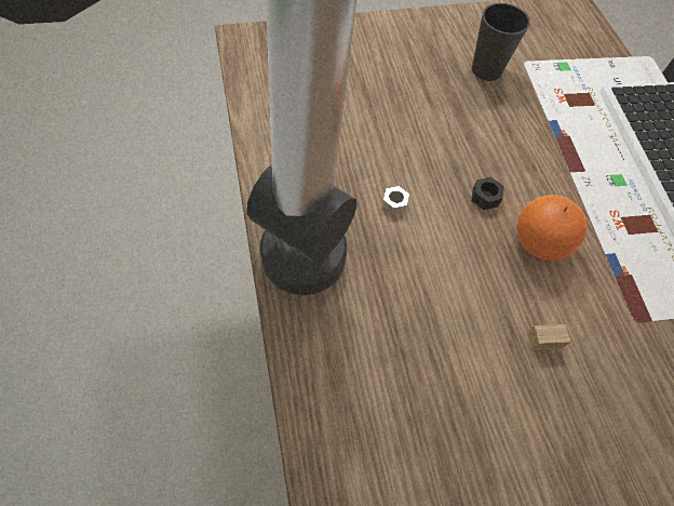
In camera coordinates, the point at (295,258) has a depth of 587 mm.
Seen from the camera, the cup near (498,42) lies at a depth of 750 mm.
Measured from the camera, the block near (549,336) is 584 mm away.
